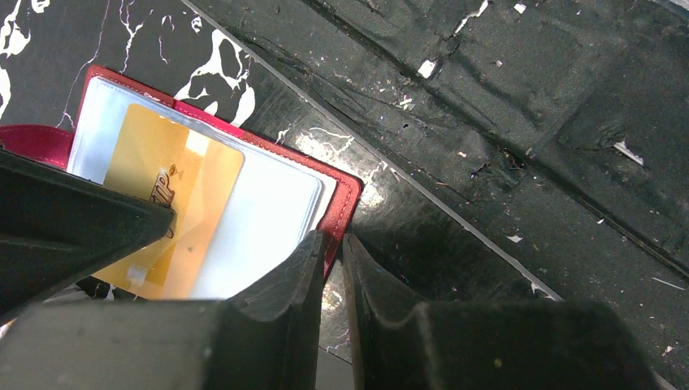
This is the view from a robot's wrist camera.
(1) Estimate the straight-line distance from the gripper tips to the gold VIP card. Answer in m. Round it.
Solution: 0.08 metres.
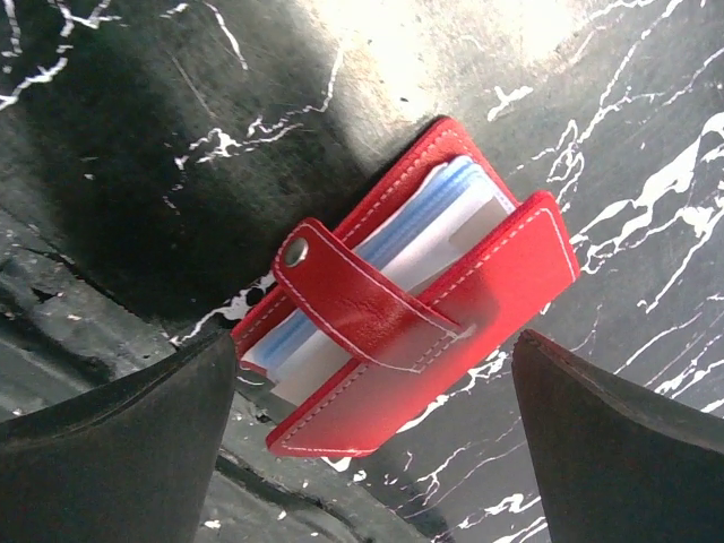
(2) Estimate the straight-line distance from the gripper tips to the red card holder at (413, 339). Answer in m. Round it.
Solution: 0.02 metres.
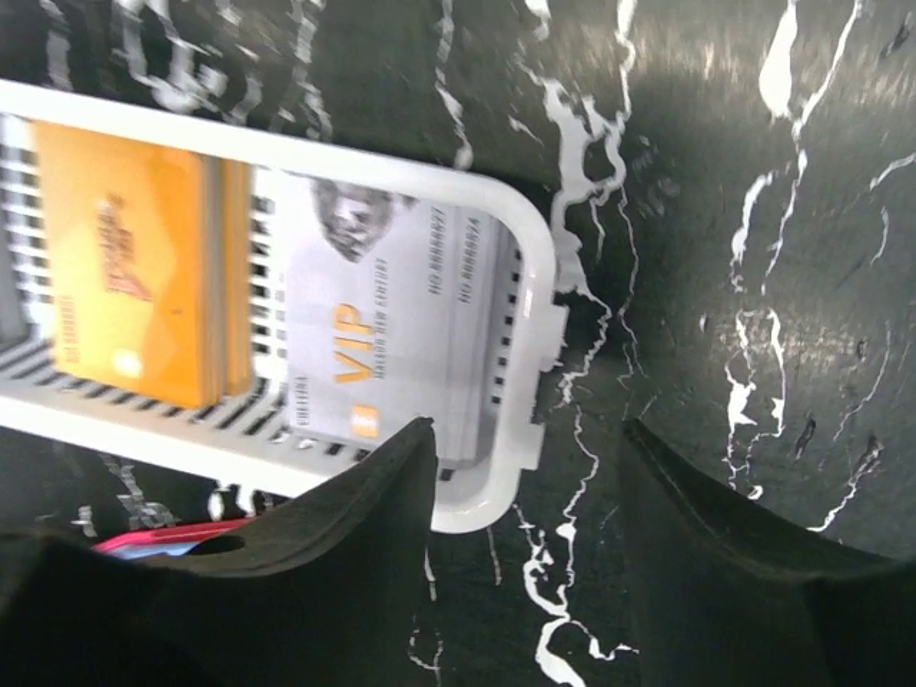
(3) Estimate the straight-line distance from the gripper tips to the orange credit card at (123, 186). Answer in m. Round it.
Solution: 0.14 metres.
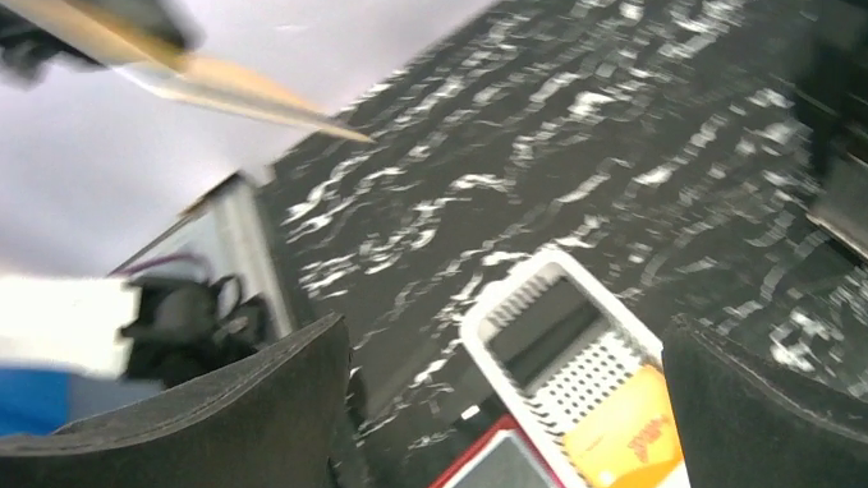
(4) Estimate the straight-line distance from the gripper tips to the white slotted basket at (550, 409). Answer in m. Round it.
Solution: 0.29 metres.
